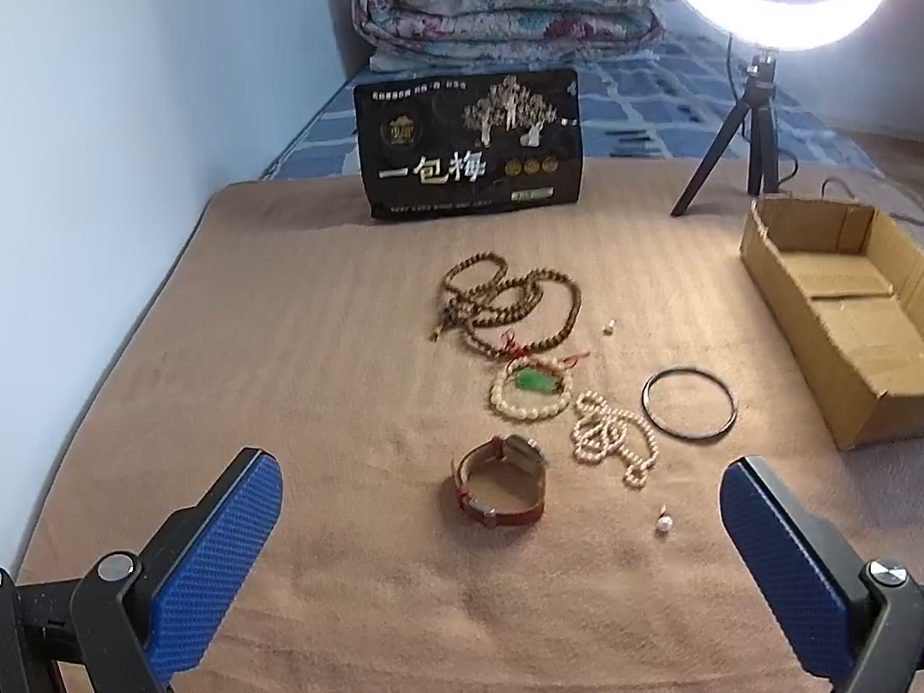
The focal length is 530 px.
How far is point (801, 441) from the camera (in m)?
0.32
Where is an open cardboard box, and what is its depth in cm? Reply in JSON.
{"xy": [872, 315], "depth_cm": 40.1}
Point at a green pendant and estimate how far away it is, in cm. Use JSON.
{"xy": [535, 380], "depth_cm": 38.4}
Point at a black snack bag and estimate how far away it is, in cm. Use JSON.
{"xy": [470, 143], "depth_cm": 53.2}
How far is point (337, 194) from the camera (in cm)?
61.8
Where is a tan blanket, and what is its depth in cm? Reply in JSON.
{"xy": [340, 623], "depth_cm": 24.9}
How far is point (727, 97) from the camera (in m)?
0.94
